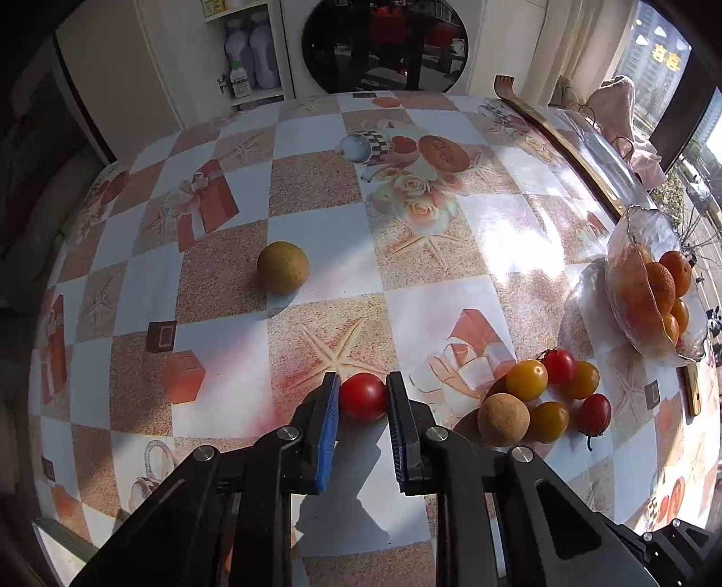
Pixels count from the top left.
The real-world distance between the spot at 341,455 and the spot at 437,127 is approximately eleven inches.
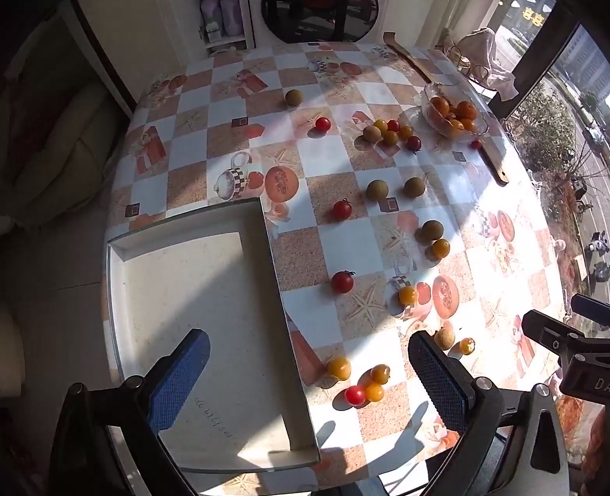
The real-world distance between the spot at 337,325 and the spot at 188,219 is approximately eight inches.
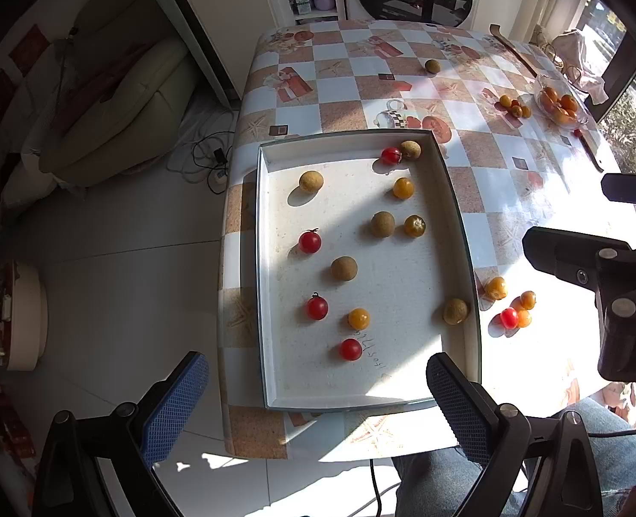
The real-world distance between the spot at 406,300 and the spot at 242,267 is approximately seven inches.
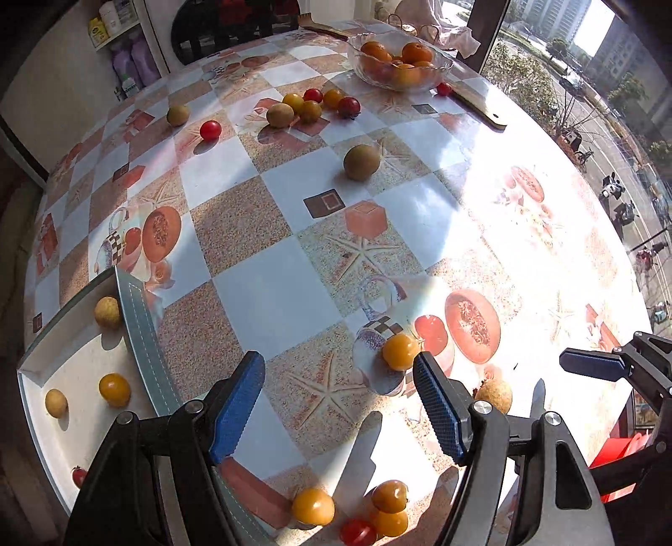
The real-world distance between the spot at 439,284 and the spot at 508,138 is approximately nine inches.
